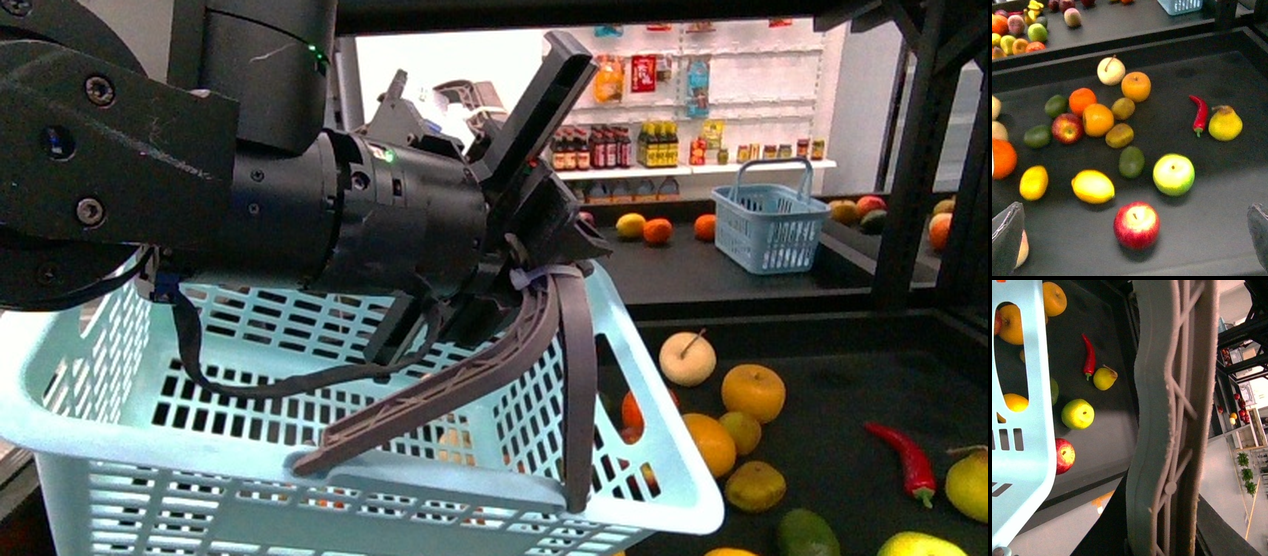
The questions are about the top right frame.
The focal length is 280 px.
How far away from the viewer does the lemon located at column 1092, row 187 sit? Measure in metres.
0.559 m
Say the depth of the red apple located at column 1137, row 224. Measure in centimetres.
46.8 cm
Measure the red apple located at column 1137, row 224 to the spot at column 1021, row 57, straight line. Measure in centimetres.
81.9 cm
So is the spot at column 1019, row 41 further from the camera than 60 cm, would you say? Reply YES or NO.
YES
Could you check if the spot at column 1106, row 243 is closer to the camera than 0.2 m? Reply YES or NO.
NO
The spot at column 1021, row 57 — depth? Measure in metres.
1.012 m
